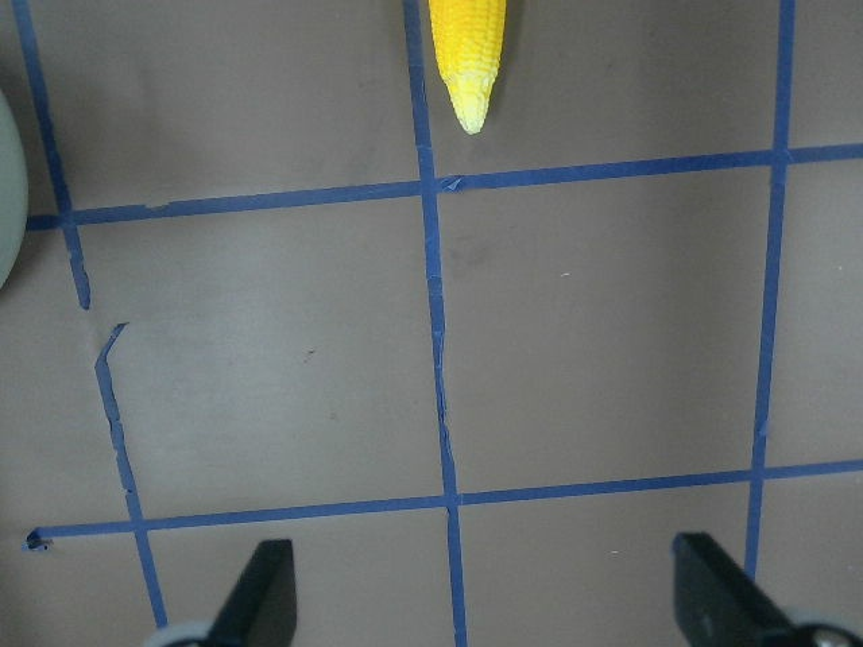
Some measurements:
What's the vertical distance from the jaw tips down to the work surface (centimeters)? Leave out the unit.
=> 29.3
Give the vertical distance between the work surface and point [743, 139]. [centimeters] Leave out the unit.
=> 0.0
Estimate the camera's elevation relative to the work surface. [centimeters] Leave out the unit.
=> 43.1
